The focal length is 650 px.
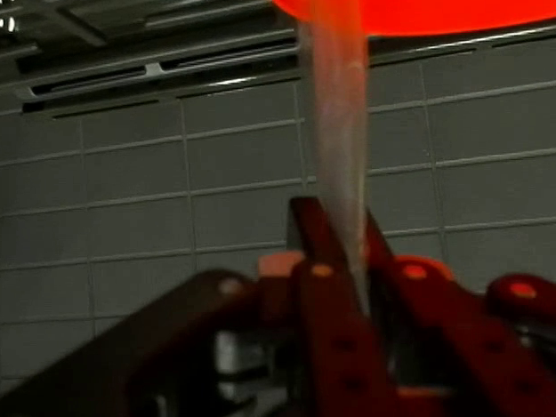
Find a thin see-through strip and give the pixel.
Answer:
[339, 115]

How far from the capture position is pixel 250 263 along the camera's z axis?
52.6 cm

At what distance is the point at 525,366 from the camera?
98 millimetres

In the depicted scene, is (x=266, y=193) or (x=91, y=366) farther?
(x=266, y=193)

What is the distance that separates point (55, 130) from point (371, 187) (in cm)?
28.6

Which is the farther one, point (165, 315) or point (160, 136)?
point (160, 136)

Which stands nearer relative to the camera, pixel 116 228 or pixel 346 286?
pixel 346 286

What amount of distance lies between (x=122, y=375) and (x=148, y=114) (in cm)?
48.0

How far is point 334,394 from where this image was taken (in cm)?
8.9

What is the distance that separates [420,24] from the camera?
25.1 cm

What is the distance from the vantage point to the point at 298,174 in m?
0.521

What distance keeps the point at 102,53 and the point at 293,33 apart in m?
0.140

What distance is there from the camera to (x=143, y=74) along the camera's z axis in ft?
1.649

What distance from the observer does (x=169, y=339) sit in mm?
103

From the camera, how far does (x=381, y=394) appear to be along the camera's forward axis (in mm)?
90

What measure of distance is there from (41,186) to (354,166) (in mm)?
486

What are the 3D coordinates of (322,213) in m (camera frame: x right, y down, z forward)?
(0.010, 0.001, 0.157)

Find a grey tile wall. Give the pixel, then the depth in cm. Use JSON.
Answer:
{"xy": [225, 177], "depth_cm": 53.5}

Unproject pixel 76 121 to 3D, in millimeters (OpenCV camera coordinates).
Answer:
(-181, -78, 570)
